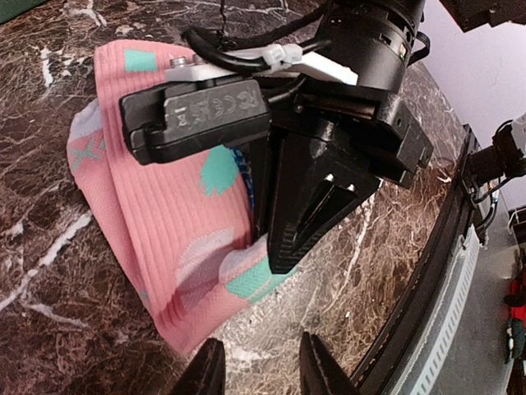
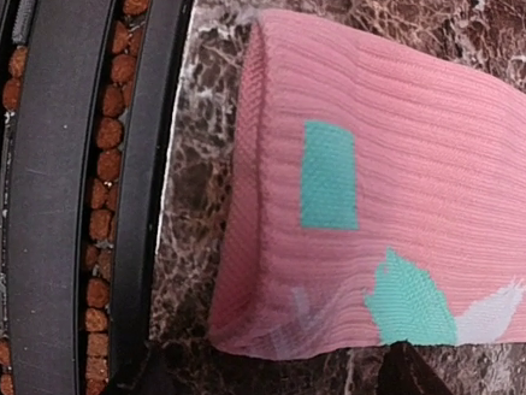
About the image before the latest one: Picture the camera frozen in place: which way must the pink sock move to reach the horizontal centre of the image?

Right.

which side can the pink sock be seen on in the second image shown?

Right.

